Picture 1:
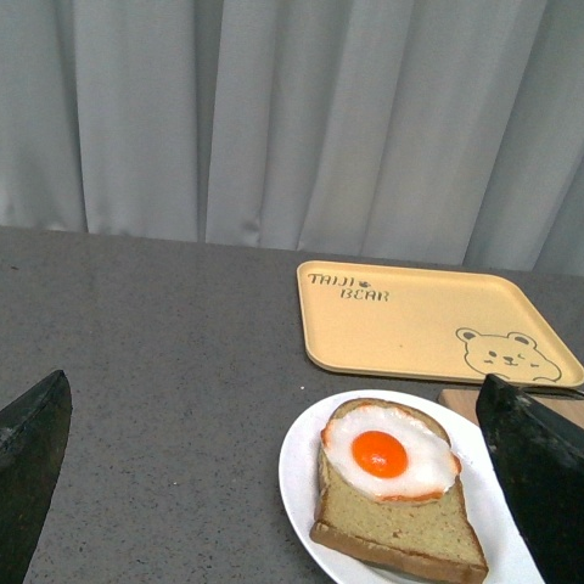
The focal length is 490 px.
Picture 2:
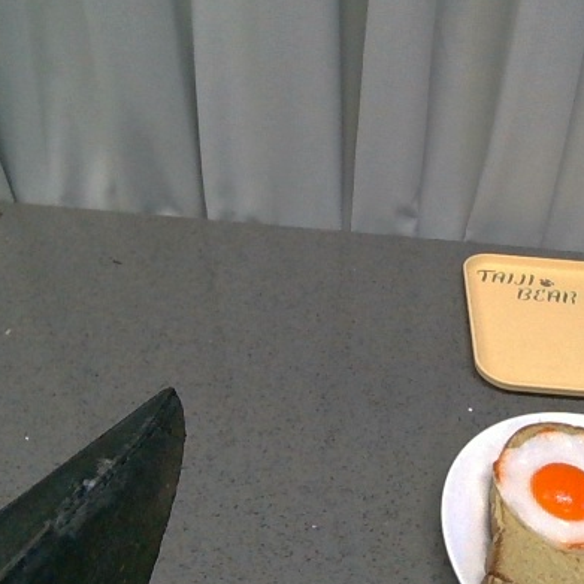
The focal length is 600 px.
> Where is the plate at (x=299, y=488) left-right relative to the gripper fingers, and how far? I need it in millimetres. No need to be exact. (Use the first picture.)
About 46 millimetres right.
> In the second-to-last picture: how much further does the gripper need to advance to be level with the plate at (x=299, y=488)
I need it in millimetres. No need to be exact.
166 millimetres more.
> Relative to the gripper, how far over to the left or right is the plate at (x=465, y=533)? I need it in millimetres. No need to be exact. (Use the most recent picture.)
46 millimetres right, more or less.
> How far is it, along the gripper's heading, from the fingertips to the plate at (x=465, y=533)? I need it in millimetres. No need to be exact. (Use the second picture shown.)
About 165 millimetres, forward only.
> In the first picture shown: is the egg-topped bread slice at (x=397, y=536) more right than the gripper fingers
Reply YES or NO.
YES
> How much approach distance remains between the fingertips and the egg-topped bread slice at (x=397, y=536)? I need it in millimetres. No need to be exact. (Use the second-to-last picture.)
120 millimetres.
